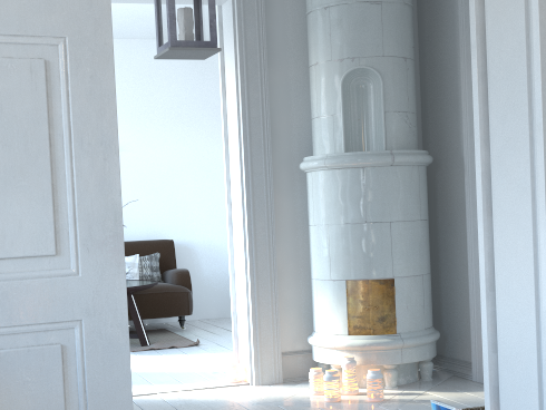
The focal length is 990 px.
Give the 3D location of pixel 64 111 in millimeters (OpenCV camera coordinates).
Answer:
(-529, -235, 2510)

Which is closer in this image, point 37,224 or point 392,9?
point 37,224

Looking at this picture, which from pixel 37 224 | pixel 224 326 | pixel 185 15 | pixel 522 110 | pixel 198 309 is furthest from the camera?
pixel 198 309

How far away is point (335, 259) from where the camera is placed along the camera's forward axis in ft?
18.4

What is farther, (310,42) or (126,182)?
(126,182)

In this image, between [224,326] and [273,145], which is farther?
[224,326]

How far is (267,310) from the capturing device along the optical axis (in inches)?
232

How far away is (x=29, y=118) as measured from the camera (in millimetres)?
2465

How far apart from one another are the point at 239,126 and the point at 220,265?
423 centimetres

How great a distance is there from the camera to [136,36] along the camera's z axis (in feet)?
31.7

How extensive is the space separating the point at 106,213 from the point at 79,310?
0.85 feet

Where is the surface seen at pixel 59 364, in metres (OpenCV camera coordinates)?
(-0.54, 0.40, 2.48)

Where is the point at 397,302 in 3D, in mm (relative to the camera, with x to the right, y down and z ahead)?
(698, 549, 5542)

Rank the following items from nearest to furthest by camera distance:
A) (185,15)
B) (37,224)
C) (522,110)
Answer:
(37,224), (522,110), (185,15)

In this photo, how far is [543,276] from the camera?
9.81ft

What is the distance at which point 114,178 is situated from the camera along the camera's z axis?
256 centimetres

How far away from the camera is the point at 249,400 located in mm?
5400

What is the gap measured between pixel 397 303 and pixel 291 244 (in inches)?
32.3

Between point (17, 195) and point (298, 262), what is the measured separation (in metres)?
3.69

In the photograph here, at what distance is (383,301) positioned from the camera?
553 centimetres

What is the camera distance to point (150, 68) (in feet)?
32.2

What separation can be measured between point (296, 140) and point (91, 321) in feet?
12.0

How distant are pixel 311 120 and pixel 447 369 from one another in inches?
68.0
